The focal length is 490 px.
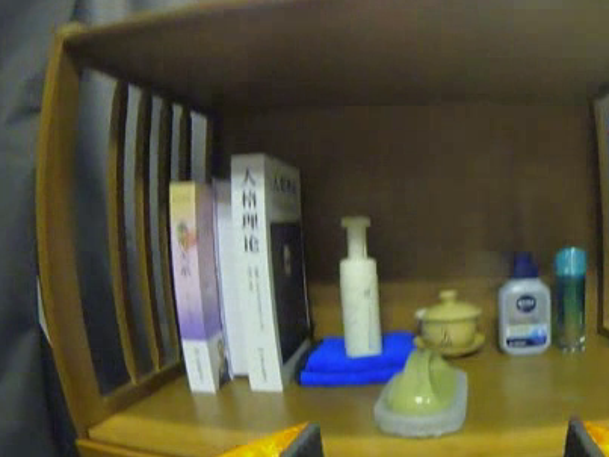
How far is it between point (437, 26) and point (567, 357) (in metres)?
0.426

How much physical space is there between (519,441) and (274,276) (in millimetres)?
290

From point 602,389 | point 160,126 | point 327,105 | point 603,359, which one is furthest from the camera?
point 327,105

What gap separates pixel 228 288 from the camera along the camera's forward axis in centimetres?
51.8

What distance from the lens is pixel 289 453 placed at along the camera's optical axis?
0.128 m

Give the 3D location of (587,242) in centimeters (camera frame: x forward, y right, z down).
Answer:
(57.8, 37.0, 2.2)

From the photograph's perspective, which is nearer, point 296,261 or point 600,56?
point 600,56

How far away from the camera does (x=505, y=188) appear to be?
609 millimetres

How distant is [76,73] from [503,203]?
534 millimetres

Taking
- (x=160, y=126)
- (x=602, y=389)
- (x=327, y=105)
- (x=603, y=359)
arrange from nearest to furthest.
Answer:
(x=602, y=389) → (x=603, y=359) → (x=160, y=126) → (x=327, y=105)

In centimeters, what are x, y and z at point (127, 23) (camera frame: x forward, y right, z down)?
(36.1, -16.0, -18.7)

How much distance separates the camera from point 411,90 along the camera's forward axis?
0.567 meters

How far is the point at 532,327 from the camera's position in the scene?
1.687 feet

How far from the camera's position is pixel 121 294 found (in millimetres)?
459

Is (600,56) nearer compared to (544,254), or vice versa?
(600,56)

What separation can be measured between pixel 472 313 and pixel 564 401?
18.2 centimetres

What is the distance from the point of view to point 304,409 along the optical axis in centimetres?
43.2

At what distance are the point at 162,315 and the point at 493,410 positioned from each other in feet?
1.171

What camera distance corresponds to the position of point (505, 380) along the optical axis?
1.463ft

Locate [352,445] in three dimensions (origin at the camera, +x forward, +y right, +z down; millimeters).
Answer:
(349, 27, 191)

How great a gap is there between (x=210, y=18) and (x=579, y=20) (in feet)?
0.971

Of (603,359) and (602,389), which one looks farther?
(603,359)

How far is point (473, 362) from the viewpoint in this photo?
1.690 feet
